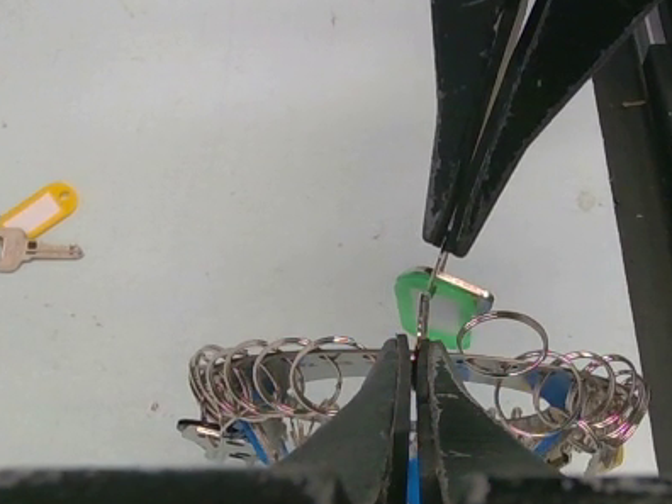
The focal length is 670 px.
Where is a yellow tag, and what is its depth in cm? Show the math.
Pixel: (51, 204)
Opposite edges: (15, 229), (74, 190)
Size in the image = sqrt((74 - 15)**2 + (229 - 190)**2) = 71 px
Physical size ~ 3.9 cm
Depth = focal length * physical size / size in the image = 670 * 3.9 / 71 = 36.8 cm
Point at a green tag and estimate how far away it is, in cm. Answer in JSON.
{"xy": [459, 301], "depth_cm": 17.8}
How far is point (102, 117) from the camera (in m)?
0.408
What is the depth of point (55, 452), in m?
0.326
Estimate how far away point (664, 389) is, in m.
0.344
